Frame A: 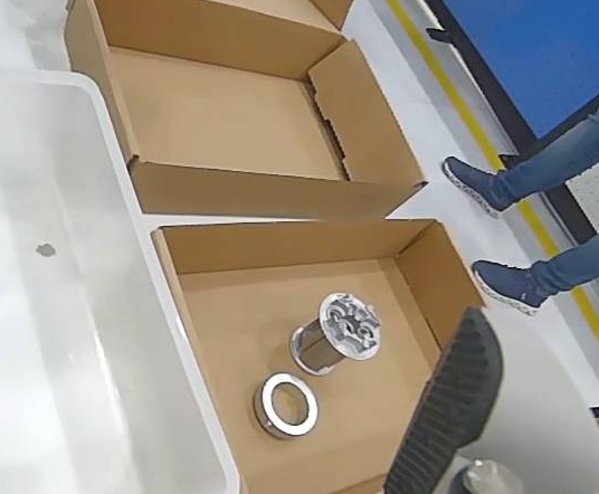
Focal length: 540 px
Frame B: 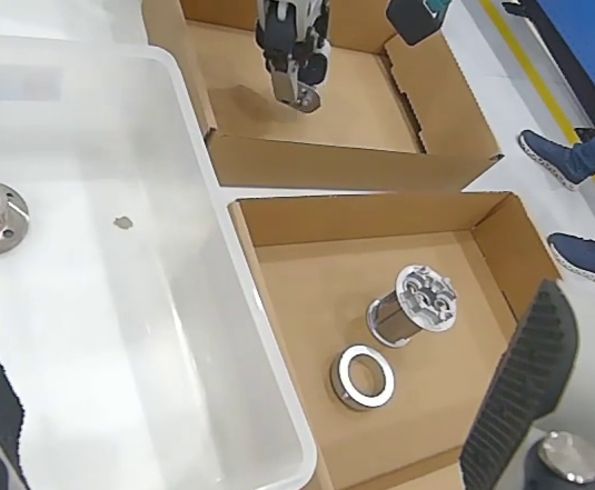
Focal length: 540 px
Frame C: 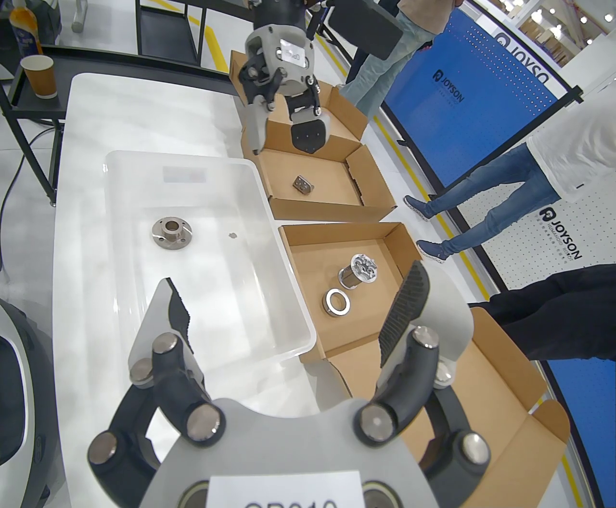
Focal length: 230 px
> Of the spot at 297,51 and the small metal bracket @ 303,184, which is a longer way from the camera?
The small metal bracket @ 303,184
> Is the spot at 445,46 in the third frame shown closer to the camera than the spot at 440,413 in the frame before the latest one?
No
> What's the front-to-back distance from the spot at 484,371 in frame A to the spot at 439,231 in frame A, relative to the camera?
464 mm
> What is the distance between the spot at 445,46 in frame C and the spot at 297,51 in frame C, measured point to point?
2313 mm
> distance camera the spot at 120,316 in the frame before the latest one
355 mm
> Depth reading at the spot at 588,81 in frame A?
1997 mm
